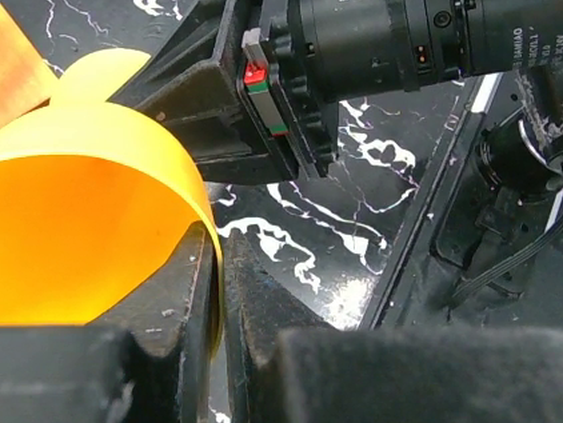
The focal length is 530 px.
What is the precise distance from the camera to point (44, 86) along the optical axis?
14.15 inches

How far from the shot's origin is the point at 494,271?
1.180ft

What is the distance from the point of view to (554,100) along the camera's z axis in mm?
304

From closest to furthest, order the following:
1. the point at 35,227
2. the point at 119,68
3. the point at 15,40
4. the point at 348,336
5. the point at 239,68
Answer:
the point at 348,336 → the point at 35,227 → the point at 239,68 → the point at 119,68 → the point at 15,40

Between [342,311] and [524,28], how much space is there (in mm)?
232

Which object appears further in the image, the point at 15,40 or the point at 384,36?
the point at 15,40

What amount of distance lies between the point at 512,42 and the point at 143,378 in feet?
0.620

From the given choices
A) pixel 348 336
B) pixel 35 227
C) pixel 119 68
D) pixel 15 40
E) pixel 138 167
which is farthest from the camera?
pixel 15 40

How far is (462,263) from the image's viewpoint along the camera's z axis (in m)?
0.392

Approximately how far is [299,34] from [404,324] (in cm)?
24.5

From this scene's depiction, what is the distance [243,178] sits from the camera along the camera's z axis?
0.229m

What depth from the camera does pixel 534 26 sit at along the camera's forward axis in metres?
0.184

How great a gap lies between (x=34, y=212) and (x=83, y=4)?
0.313 metres

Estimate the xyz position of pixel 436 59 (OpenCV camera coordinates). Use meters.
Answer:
(0.058, -0.057, 0.198)

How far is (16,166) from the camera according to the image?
15.0 cm

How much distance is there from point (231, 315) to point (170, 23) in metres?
0.376

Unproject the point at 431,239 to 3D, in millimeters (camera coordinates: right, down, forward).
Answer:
(108, 20, 396)

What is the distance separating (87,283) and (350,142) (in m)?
0.278

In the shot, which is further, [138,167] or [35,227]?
[35,227]

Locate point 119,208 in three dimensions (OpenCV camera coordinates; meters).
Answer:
(-0.053, -0.001, 0.167)

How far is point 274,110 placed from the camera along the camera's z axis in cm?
19.4

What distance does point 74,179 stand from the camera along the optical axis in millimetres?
162
